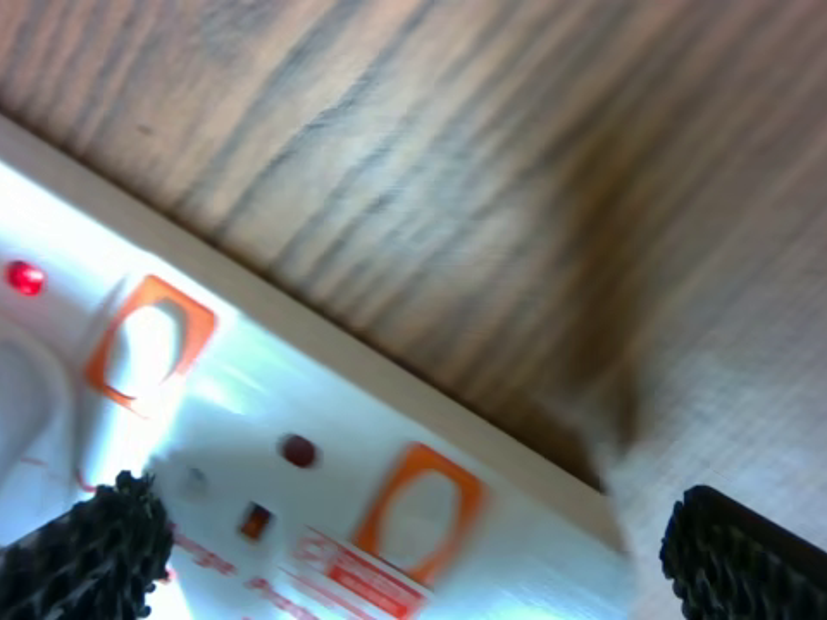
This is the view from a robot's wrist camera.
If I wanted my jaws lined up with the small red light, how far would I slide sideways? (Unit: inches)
2.6 inches to the left
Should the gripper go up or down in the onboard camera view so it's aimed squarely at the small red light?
Up
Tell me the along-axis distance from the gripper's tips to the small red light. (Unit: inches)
0.6 inches
